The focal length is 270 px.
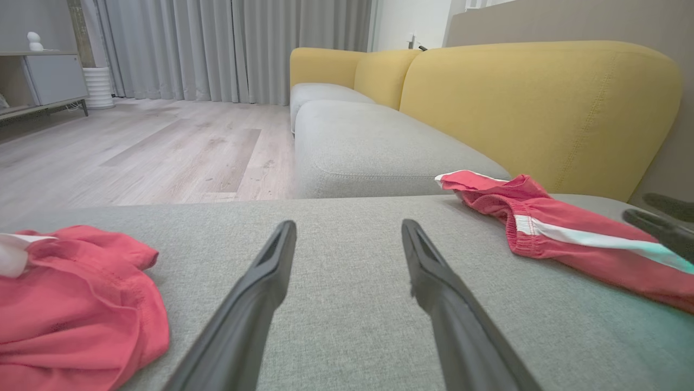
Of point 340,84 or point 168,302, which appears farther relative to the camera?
point 340,84

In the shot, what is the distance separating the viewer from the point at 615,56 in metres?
0.546

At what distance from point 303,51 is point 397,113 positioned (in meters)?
1.843

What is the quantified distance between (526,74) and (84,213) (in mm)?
1000

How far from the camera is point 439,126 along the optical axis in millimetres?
1142

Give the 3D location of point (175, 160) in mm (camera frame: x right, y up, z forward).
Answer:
(-946, 260, 1438)

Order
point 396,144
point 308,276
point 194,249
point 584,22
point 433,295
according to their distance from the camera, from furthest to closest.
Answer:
point 584,22 > point 396,144 > point 194,249 > point 308,276 > point 433,295

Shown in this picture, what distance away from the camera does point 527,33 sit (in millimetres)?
1072

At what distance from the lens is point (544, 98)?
669 mm

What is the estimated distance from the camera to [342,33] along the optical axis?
124.58 inches

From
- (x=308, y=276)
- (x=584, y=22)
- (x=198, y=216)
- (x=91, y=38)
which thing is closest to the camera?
(x=308, y=276)

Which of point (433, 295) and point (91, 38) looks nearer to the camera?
point (433, 295)

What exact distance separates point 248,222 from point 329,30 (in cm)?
353.1

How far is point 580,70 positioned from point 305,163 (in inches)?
27.33

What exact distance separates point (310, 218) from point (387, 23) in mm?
2931

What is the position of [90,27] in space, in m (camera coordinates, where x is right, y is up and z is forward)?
(-2.609, 1.819, 2.496)

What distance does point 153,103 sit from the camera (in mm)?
2771

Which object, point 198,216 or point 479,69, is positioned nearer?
point 198,216

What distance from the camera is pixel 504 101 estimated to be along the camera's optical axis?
0.796 meters

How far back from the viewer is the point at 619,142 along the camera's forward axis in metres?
0.597

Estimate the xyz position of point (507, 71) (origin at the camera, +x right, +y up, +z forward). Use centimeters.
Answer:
(48.8, 41.8, 79.7)

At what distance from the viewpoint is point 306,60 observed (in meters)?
2.606

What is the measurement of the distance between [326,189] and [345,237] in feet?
1.042
